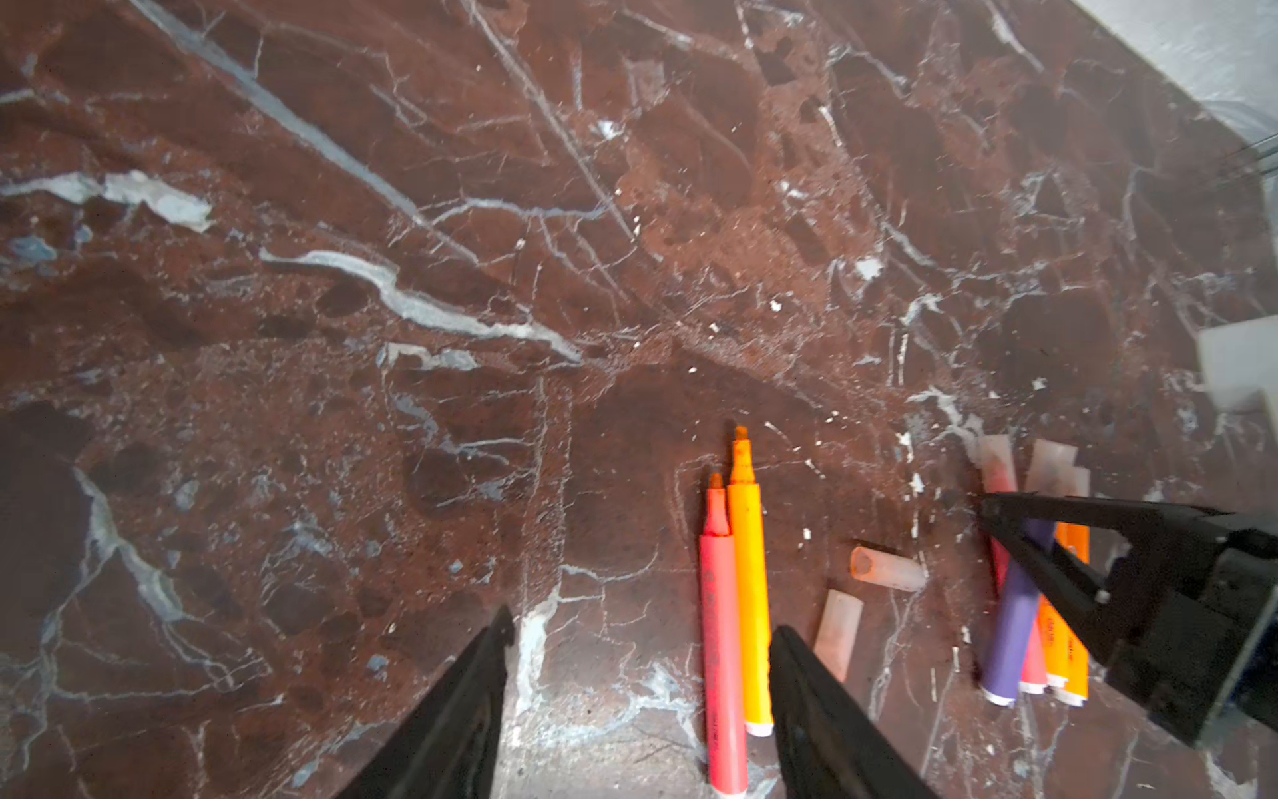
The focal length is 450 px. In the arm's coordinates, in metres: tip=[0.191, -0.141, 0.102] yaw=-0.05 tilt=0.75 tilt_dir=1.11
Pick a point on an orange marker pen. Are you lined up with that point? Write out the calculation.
Orange marker pen: pixel (743, 489)
Spot straight below the gripper: (549, 581)
Gap right in the image ≈ 0.086 m
Gap up in the image ≈ 0.033 m
Image right, in the arm's axes = (cos(yaw), sin(yaw)) = (cos(-0.05), sin(-0.05)) = (0.999, -0.050)
Image up, in the arm's axes = (-sin(yaw), cos(yaw)) = (0.050, 0.999)
Move = gap right × image right + gap up × image up = 0.086 × (0.999, -0.050) + 0.033 × (0.050, 0.999) = (0.088, 0.029) m
Target = tip + move = (0.191, -0.141) + (0.088, 0.029) = (0.279, -0.112) m
Distance to move = √(0.088² + 0.029²) = 0.093 m
Lined up (within 0.02 m)? 0.093 ≥ 0.02, so no
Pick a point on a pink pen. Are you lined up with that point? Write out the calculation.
Pink pen: pixel (721, 620)
Spot straight below the gripper: (549, 581)
Gap right in the image ≈ 0.072 m
Gap up in the image ≈ -0.017 m
Image right, in the arm's axes = (cos(yaw), sin(yaw)) = (cos(-0.05), sin(-0.05)) = (0.999, -0.050)
Image up, in the arm's axes = (-sin(yaw), cos(yaw)) = (0.050, 0.999)
Move = gap right × image right + gap up × image up = 0.072 × (0.999, -0.050) + (-0.017) × (0.050, 0.999) = (0.071, -0.021) m
Target = tip + move = (0.191, -0.141) + (0.071, -0.021) = (0.262, -0.162) m
Distance to move = √(0.071² + (-0.021)²) = 0.074 m
Lined up (within 0.02 m)? 0.074 ≥ 0.02, so no
